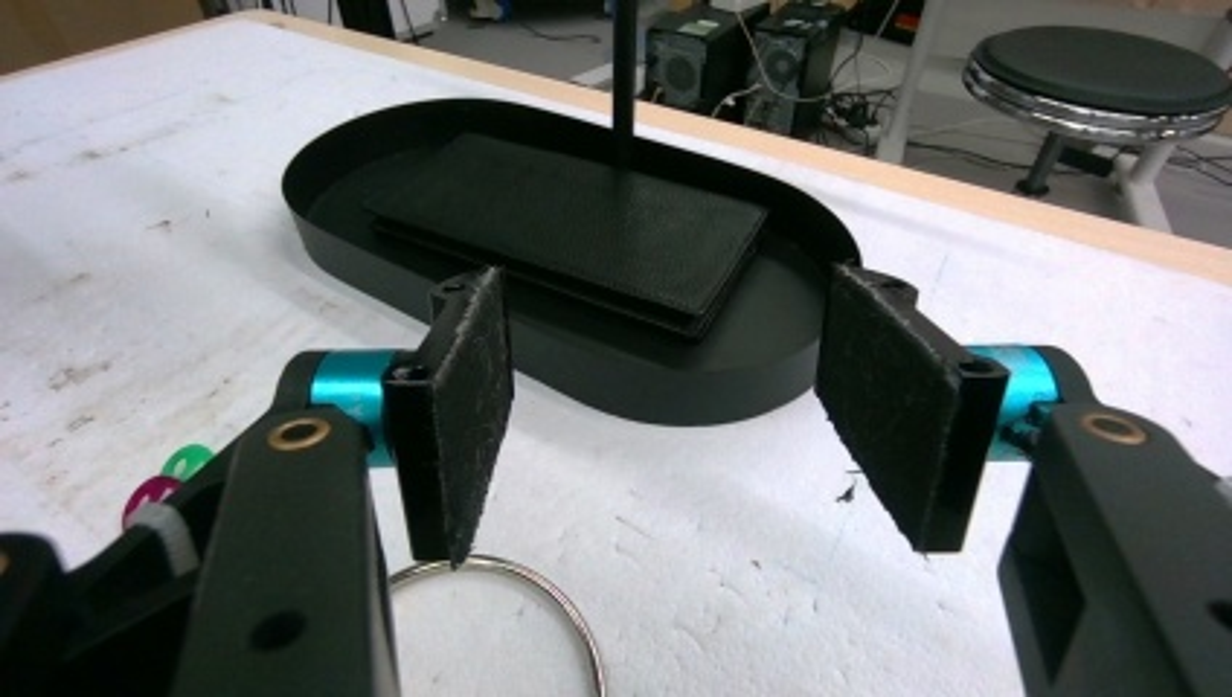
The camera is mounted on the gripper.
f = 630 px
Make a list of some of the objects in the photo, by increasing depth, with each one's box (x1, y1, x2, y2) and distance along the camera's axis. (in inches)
metal ring: [389, 555, 607, 697]; 7.6 in
black oval tray: [282, 99, 860, 424]; 10.4 in
black round stool: [965, 26, 1232, 197]; 31.1 in

